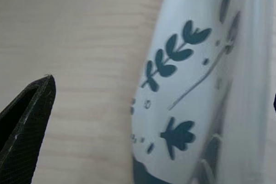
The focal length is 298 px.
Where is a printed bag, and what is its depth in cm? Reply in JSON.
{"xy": [201, 93], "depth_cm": 18.2}
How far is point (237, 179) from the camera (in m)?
0.152
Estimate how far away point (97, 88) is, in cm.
19.6
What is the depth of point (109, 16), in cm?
23.3
